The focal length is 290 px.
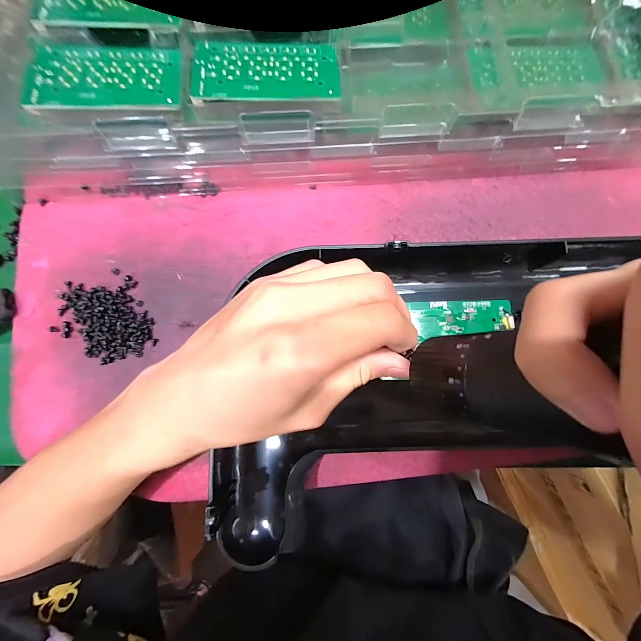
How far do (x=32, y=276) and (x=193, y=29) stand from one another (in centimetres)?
23.0

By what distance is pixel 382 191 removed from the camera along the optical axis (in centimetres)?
25.8

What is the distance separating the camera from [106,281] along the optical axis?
0.243 metres

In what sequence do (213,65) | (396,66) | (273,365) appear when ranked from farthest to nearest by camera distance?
(396,66)
(213,65)
(273,365)

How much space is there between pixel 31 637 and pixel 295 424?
0.662ft

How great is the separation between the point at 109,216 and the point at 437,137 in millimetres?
275

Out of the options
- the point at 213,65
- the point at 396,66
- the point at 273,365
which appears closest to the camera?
the point at 273,365

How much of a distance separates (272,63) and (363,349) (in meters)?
0.234

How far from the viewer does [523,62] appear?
9.33 inches

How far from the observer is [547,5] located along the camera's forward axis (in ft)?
0.817

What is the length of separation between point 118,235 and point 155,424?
188 millimetres

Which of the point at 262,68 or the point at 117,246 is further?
the point at 117,246

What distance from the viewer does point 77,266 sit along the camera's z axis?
24.2 centimetres

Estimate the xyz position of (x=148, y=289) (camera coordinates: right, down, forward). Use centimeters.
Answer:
(-14.2, -2.5, 24.3)

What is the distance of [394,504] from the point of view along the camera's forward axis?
35.3 cm

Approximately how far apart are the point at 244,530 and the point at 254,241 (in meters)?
0.217

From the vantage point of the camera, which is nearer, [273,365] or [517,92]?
[273,365]

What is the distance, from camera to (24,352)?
234 mm

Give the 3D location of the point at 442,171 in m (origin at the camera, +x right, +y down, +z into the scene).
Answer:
(0.109, -0.133, 0.262)

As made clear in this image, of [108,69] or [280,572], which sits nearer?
[108,69]

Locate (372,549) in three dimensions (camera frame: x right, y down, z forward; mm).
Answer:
(58, 257, 330)

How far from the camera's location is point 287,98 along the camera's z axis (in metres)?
0.213

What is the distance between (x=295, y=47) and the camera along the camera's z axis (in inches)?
8.87
